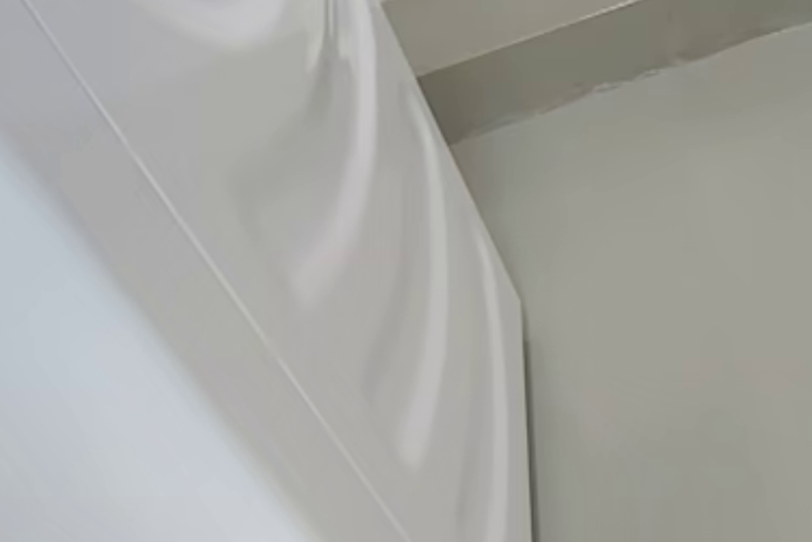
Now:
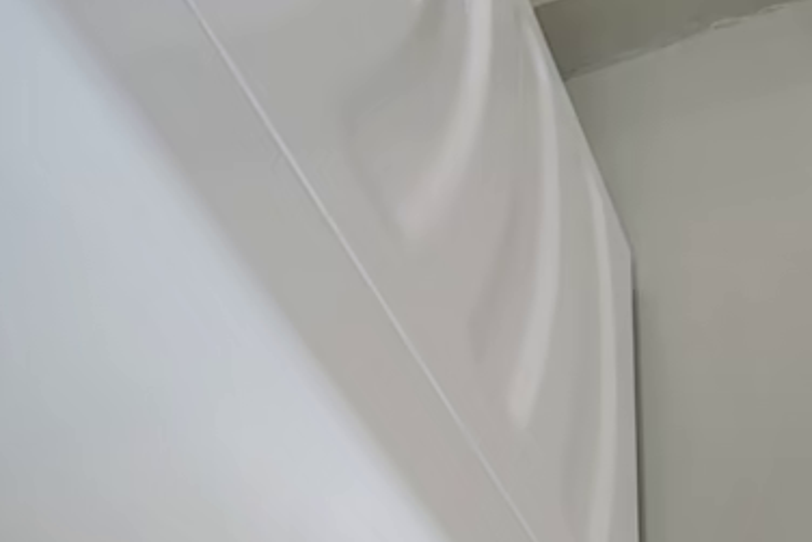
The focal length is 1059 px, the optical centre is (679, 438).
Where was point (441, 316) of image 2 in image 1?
[334, 367]
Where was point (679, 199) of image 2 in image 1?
[567, 251]
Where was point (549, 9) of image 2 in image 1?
[433, 78]
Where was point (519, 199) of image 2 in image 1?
[408, 258]
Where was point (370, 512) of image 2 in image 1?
out of view
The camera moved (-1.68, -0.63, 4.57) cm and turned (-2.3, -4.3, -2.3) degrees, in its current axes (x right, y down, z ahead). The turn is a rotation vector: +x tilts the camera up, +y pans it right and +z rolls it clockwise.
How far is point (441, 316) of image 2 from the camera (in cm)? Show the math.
Match in image 1: (334, 367)
Lens distortion: small
Corrected for the turn = (334, 367) rotated by (2.3, 4.3, 2.3) degrees = (423, 314)
Disparity in x = 423 - 441 = -18 px
Pixels from centre = 423 - 679 = -256 px
Depth = (focal length * move right - pixels from centre * move ahead) / disparity = (1059 * (-1.68) - (-256) * 4.57) / (-18) = (-1779.12 - (-1169.92)) / (-18) = -609.2 / (-18) = 33.8 cm
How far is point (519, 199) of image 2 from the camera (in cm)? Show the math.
Match in image 1: (408, 258)
Lens distortion: small
Corrected for the turn = (408, 258) rotated by (2.3, 4.3, 2.3) degrees = (498, 208)
Disparity in x = 498 - 519 = -21 px
Pixels from centre = 498 - 679 = -181 px
Depth = (focal length * move right - pixels from centre * move ahead) / disparity = (1059 * (-1.68) - (-181) * 4.57) / (-21) = (-1779.12 - (-827.17)) / (-21) = -951.95 / (-21) = 45.3 cm
